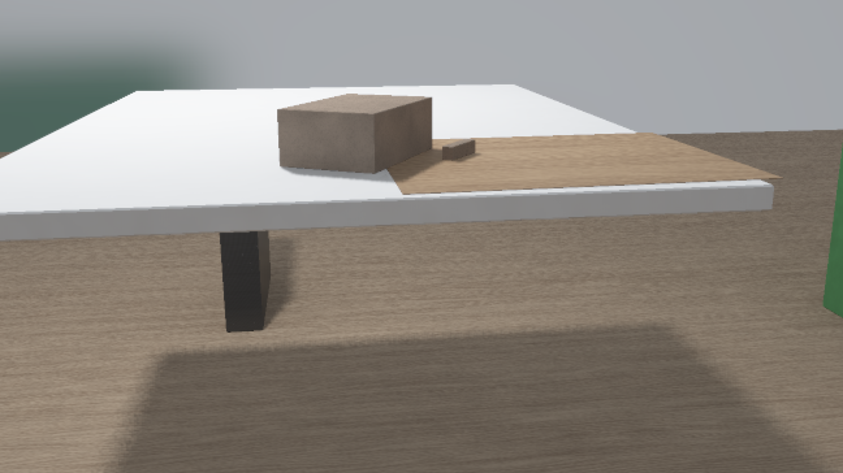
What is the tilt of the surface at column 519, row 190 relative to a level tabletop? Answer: about 5°
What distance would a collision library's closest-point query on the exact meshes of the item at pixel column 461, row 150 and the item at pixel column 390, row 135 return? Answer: about 0.042 m
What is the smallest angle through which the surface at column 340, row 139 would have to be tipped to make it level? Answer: about 90°
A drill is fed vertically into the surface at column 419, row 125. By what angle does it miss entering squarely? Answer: about 90°
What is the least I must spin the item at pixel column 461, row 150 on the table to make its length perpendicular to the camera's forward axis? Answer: about 61°
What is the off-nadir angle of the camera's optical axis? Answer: about 74°
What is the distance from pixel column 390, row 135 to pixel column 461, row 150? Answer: about 0.106 m
